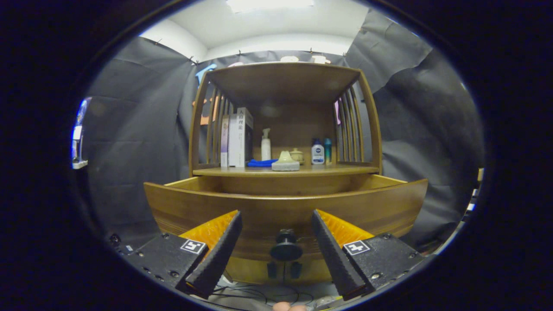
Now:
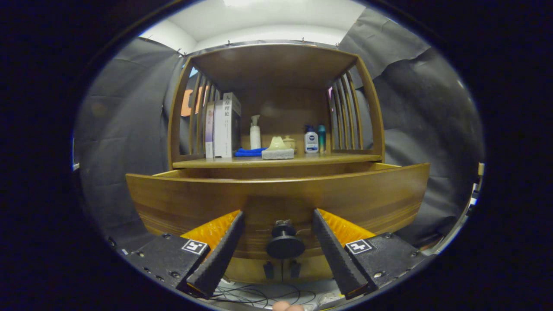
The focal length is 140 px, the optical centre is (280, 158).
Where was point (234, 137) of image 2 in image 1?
[247, 148]
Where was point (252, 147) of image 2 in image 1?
[263, 158]
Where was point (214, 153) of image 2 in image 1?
[228, 163]
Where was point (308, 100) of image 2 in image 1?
[315, 114]
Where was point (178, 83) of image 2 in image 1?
[196, 94]
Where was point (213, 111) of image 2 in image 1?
[228, 124]
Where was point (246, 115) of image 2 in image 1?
[257, 128]
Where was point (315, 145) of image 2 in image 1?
[321, 157]
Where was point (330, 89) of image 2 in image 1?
[336, 103]
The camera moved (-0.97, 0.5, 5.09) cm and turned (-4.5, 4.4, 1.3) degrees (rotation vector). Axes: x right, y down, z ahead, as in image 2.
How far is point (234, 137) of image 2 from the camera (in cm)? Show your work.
In image 1: (247, 148)
Lens distortion: small
Corrected for the turn = (247, 148) rotated by (4.5, -4.4, -1.3) degrees = (235, 137)
Shift in x = 235 - 234 = 1 px, too small to triangulate
Estimated depth: about 49.5 cm
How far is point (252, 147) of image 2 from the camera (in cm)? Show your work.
In image 1: (263, 158)
Lens distortion: small
Corrected for the turn = (263, 158) rotated by (4.5, -4.4, -1.3) degrees = (252, 147)
Shift in x = 252 - 252 = 0 px, too small to triangulate
Estimated depth: about 56.8 cm
